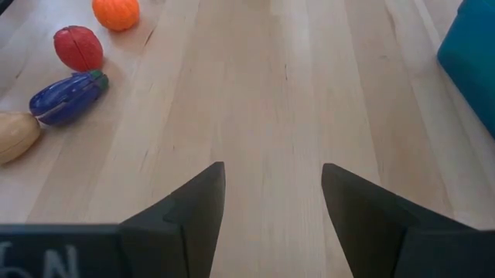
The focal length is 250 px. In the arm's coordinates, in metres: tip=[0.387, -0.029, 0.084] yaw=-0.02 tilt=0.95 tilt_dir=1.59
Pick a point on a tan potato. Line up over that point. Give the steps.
Tan potato: pixel (19, 126)
Spot straight below the gripper: (266, 233)
Gap right in the picture ≈ -0.211 m
Gap up in the picture ≈ 0.082 m
Picture right, in the arm's axes = (cos(yaw), sin(yaw)) = (cos(-0.02), sin(-0.02)) = (1.000, -0.020)
Picture up, in the arm's axes = (-sin(yaw), cos(yaw)) = (0.020, 1.000)
Move = gap right · picture right + gap up · picture up = -0.211 · (1.000, -0.020) + 0.082 · (0.020, 1.000) = (-0.209, 0.086) m
Target = tip + move = (0.387, -0.029) + (-0.209, 0.086) = (0.178, 0.057) m
Length of the move = √((-0.209)² + 0.086²) = 0.226 m
Lined up before moving (within 0.02 m)? 0.226 ≥ 0.02, so no
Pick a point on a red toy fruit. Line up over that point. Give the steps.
Red toy fruit: pixel (78, 45)
Spot straight below the gripper: (266, 233)
Gap right in the picture ≈ -0.187 m
Gap up in the picture ≈ 0.174 m
Picture right, in the arm's axes = (cos(yaw), sin(yaw)) = (cos(-0.02), sin(-0.02)) = (1.000, -0.020)
Picture up, in the arm's axes = (-sin(yaw), cos(yaw)) = (0.020, 1.000)
Move = gap right · picture right + gap up · picture up = -0.187 · (1.000, -0.020) + 0.174 · (0.020, 1.000) = (-0.184, 0.178) m
Target = tip + move = (0.387, -0.029) + (-0.184, 0.178) = (0.203, 0.149) m
Length of the move = √((-0.184)² + 0.178²) = 0.256 m
Lined up before moving (within 0.02 m)? 0.256 ≥ 0.02, so no
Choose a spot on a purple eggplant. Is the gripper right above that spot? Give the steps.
Purple eggplant: pixel (66, 99)
Spot straight below the gripper: (266, 233)
Gap right in the picture ≈ -0.180 m
Gap up in the picture ≈ 0.110 m
Picture right, in the arm's axes = (cos(yaw), sin(yaw)) = (cos(-0.02), sin(-0.02)) = (1.000, -0.020)
Picture up, in the arm's axes = (-sin(yaw), cos(yaw)) = (0.020, 1.000)
Move = gap right · picture right + gap up · picture up = -0.180 · (1.000, -0.020) + 0.110 · (0.020, 1.000) = (-0.178, 0.114) m
Target = tip + move = (0.387, -0.029) + (-0.178, 0.114) = (0.209, 0.085) m
Length of the move = √((-0.178)² + 0.114²) = 0.211 m
Lined up (within 0.02 m)? 0.211 ≥ 0.02, so no
